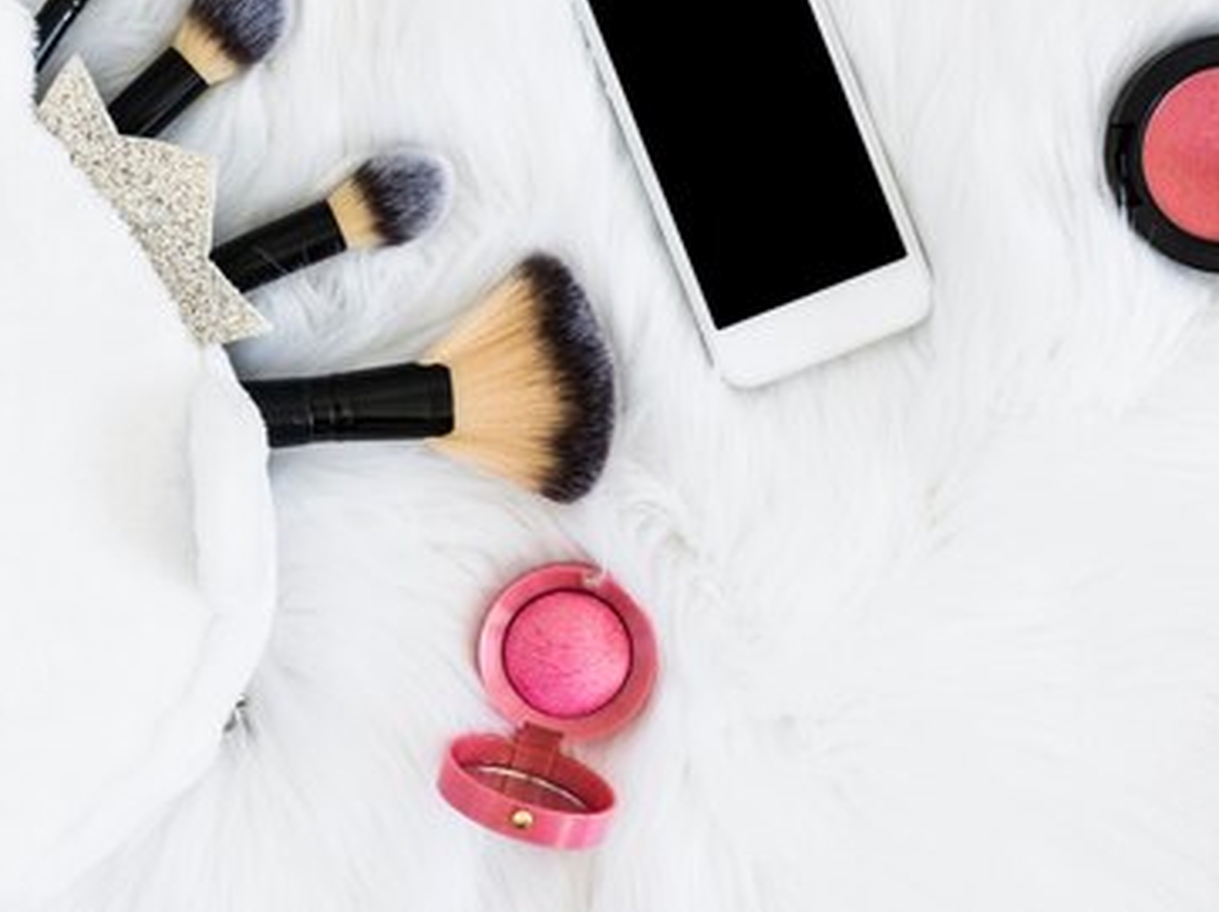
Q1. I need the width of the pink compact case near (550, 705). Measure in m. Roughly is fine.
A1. Roughly 0.04 m.

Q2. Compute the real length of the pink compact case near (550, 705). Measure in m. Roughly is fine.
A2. Roughly 0.07 m.

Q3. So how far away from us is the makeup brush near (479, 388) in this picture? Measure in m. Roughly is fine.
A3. Roughly 0.64 m.

